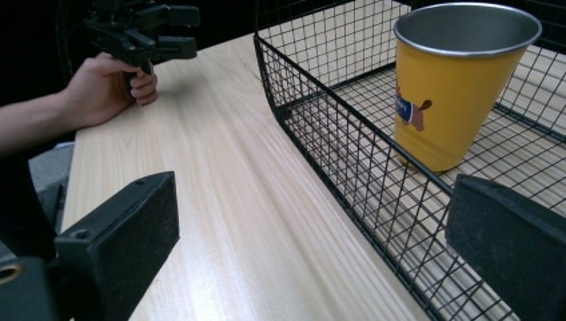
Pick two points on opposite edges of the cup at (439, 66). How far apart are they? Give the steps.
Physical size ≈ 7.8 cm
Edges: (397, 40), (494, 101)
Size in pixels = √((494 − 397)² + (101 − 40)²) = 115 px
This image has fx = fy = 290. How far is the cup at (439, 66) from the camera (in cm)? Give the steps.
Distance = focal length × physical size / size in pixels = 290 × 7.8 / 115 = 19.7 cm
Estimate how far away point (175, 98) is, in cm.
42.6
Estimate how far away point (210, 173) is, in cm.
30.3
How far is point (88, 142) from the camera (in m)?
0.378
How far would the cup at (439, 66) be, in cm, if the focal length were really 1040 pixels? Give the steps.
Distance = focal length × physical size / size in pixels = 1040 × 7.8 / 115 = 70.5 cm
